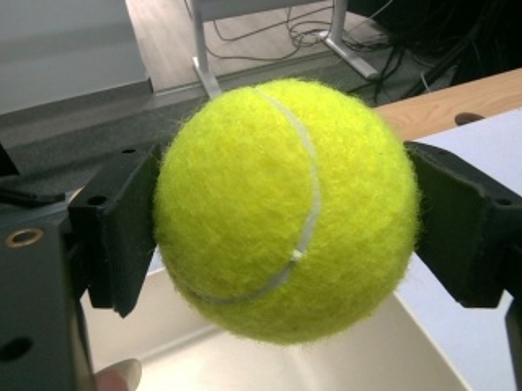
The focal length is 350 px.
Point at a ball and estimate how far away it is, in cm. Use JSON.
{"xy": [283, 209], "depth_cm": 7.7}
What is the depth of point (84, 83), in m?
1.582
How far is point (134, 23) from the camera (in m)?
2.250
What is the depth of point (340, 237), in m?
0.078
